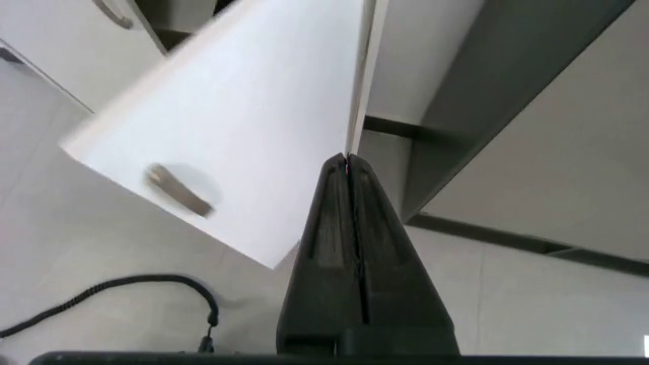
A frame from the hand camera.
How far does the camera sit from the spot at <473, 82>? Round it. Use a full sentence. The z-distance from the camera to the spot at <473, 82> is 63 centimeters.
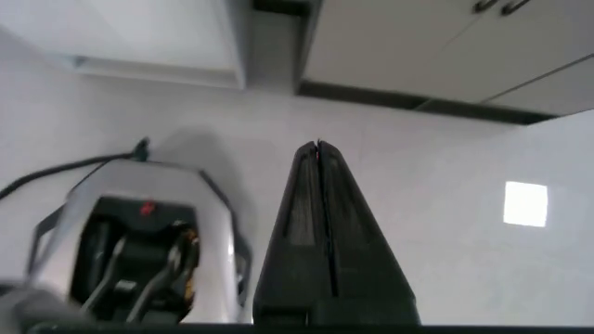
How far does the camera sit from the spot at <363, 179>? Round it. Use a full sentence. The z-distance from the camera to the spot at <363, 179> is 115 centimeters.
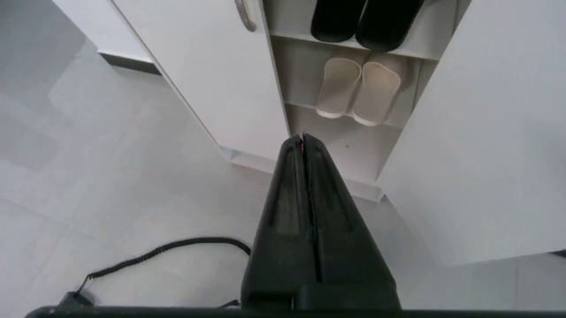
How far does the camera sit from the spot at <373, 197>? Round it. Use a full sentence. The z-distance from the camera to the spot at <373, 197> is 92 centimeters.
